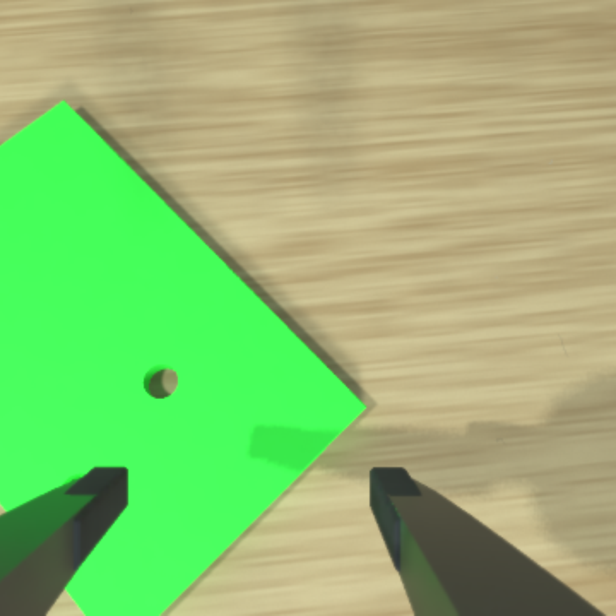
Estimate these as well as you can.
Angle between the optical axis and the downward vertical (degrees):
17°
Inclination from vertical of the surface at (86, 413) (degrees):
90°
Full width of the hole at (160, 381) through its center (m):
0.014 m
